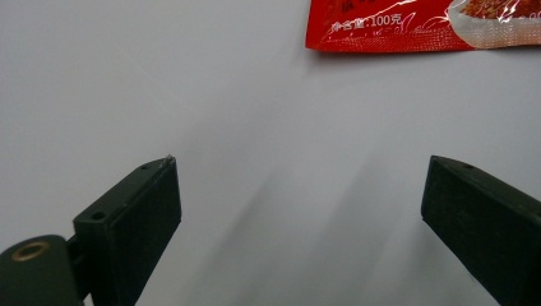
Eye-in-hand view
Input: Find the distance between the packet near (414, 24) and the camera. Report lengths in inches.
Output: Depth: 5.8 inches.
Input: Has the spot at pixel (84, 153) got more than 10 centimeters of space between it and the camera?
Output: yes
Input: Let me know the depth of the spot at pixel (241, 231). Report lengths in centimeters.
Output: 12.8 centimeters from the camera.
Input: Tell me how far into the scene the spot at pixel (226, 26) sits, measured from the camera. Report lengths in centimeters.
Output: Looks like 19.4 centimeters.
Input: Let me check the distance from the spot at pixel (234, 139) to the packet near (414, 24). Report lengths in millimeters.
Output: roughly 115 millimeters
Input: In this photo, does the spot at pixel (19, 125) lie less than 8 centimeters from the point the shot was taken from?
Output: no
